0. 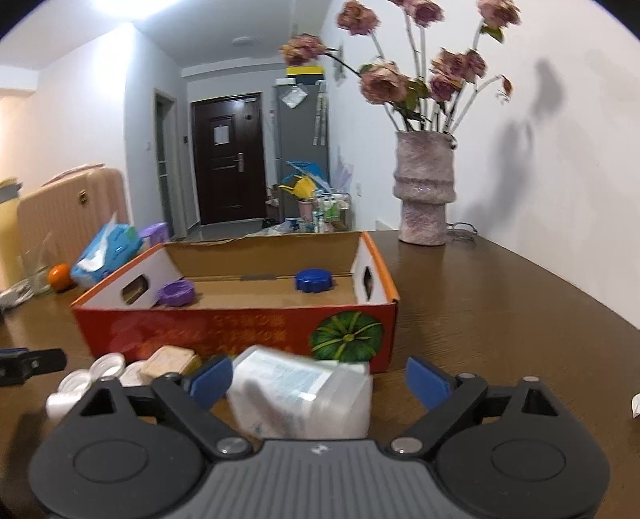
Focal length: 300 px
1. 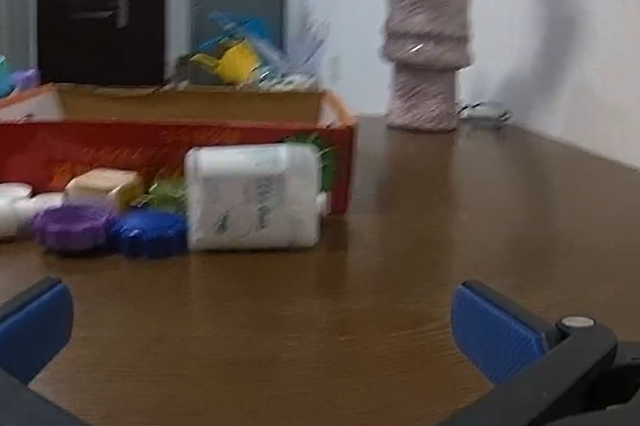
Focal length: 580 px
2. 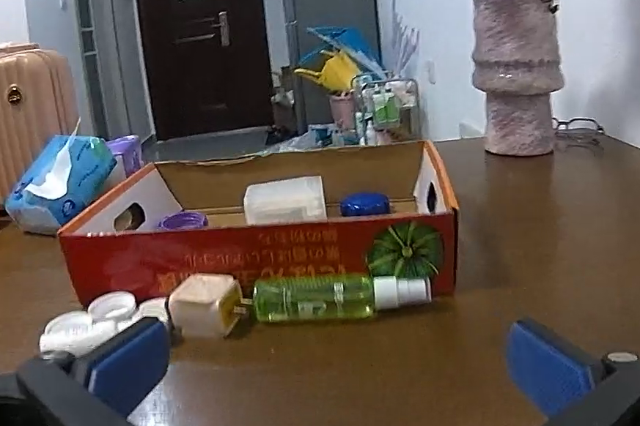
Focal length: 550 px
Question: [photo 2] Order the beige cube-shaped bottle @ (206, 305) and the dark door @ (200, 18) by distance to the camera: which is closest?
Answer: the beige cube-shaped bottle

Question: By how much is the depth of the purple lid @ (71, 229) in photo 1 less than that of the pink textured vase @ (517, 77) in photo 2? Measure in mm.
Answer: 369mm

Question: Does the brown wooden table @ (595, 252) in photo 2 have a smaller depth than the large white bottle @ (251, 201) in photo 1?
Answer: no

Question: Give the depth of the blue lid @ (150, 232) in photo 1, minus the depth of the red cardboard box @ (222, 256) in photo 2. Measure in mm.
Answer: -55mm

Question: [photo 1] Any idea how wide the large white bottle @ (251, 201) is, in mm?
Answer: about 87mm

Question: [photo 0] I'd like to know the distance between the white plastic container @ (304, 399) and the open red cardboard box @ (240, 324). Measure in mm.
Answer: about 105mm

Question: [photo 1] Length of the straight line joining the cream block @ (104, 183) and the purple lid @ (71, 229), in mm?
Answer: about 66mm

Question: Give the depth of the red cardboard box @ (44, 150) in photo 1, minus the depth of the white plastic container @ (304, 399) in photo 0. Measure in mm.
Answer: 297mm

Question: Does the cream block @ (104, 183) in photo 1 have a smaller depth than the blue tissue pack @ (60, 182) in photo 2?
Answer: yes

